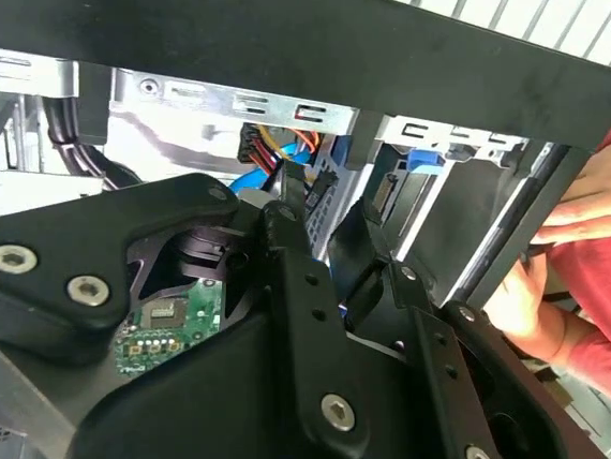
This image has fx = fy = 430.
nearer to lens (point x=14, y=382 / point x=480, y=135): Point x=14, y=382
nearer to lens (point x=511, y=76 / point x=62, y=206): Point x=62, y=206
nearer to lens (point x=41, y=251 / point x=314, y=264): Point x=41, y=251
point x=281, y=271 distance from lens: 9.0 cm
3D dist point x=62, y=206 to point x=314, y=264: 5.3 cm
